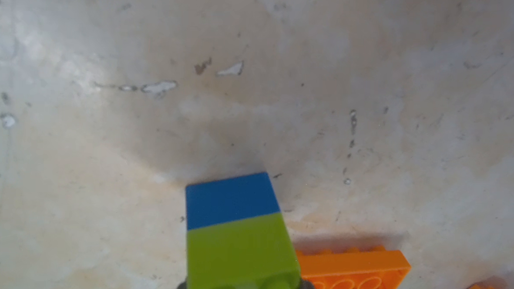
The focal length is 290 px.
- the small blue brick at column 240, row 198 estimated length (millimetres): 27
